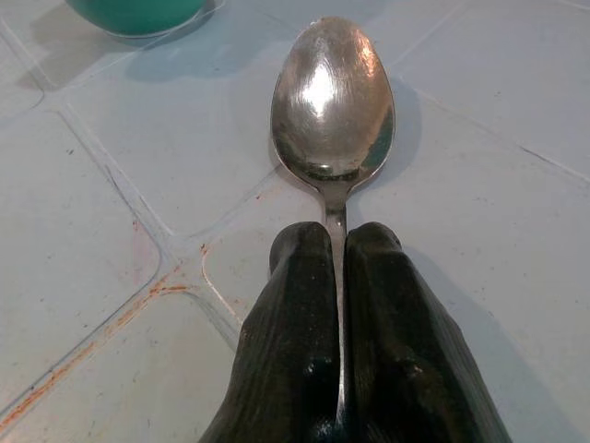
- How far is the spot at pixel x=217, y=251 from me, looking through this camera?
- about 0.108 m
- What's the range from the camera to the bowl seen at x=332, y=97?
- about 0.118 m
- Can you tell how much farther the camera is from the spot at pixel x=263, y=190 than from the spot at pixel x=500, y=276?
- about 0.020 m
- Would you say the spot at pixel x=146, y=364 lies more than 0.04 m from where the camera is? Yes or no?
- yes
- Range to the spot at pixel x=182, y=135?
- about 0.135 m
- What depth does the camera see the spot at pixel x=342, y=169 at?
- about 0.120 m
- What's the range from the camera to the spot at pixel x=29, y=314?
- about 0.099 m
